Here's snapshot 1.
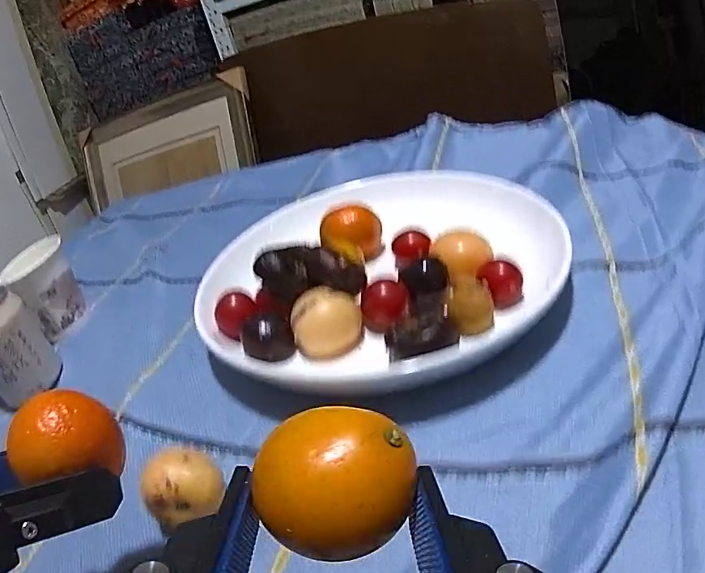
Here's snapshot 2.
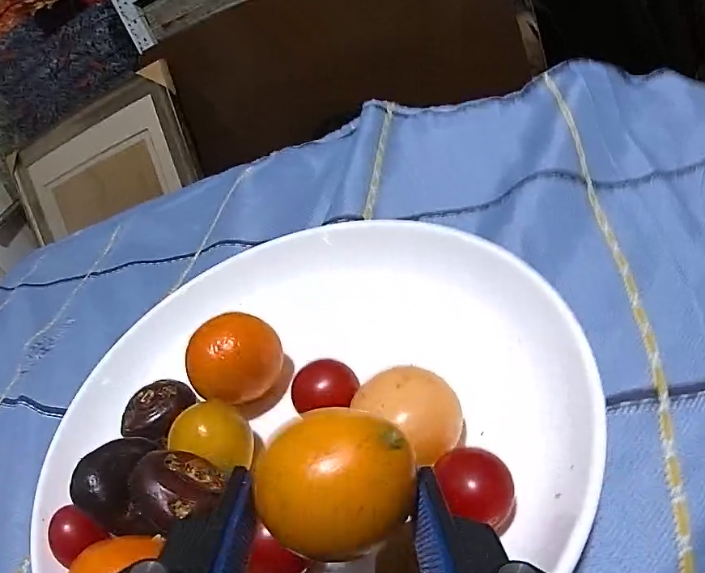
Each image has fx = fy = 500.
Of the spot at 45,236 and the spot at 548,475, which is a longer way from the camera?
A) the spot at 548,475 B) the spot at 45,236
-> B)
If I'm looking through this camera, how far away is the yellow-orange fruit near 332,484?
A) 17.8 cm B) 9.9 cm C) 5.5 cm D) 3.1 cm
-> B)
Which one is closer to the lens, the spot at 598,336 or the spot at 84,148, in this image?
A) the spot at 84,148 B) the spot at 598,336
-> B)
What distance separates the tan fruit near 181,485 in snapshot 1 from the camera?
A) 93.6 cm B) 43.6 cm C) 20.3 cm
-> C)
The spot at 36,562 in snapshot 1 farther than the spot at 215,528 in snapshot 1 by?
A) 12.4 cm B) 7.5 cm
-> A)
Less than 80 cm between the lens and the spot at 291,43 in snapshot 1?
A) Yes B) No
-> B)
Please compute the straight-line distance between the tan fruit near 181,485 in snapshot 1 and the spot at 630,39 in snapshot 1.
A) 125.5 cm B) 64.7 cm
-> A)
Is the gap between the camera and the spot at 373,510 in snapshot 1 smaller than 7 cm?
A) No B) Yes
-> A)
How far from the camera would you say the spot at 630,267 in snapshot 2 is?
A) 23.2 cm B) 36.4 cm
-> A)
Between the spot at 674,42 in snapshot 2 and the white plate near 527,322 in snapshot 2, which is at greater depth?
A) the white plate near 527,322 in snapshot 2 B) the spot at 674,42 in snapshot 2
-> B)
